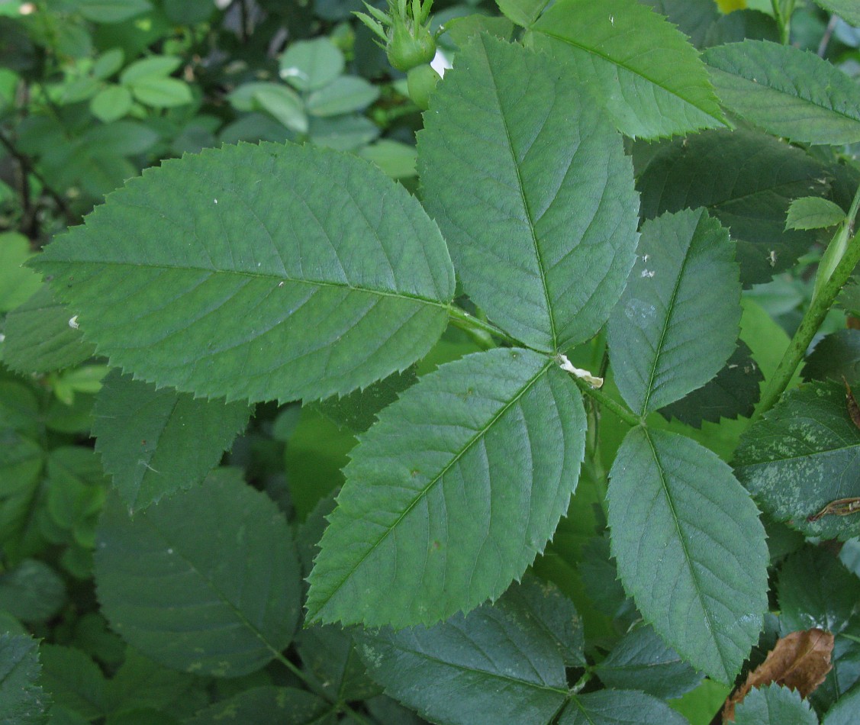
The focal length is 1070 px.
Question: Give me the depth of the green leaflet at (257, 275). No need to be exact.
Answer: Approximately 5 in.

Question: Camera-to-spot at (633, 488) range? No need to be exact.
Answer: Approximately 5 in.

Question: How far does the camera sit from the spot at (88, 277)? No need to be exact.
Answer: Approximately 5 in.

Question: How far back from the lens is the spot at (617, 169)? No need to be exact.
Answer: Approximately 5 in.

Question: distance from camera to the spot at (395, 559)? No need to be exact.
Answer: Approximately 5 in.

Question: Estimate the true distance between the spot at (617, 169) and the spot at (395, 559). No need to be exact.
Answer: Approximately 2 in.

